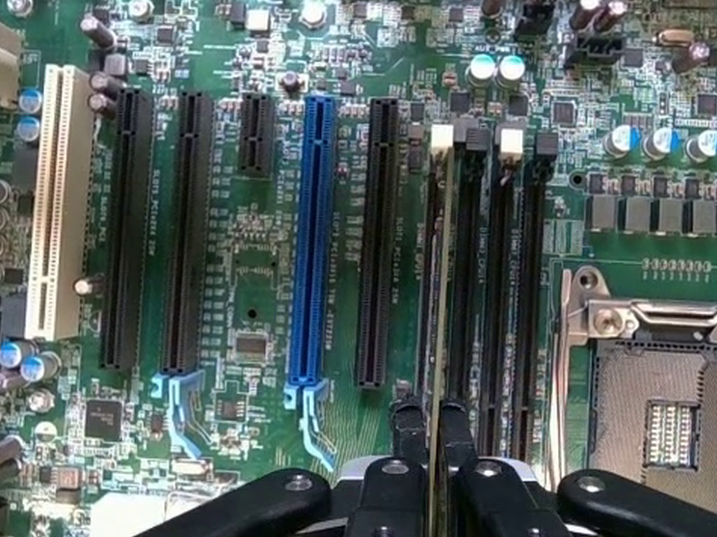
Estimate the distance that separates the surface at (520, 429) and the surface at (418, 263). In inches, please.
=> Roughly 2.4 in
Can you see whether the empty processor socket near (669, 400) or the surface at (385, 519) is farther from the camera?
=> The empty processor socket near (669, 400)
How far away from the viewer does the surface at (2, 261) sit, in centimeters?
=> Roughly 20.0 cm
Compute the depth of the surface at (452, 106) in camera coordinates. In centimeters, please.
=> Roughly 19.1 cm
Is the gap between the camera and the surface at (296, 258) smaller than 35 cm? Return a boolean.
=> True
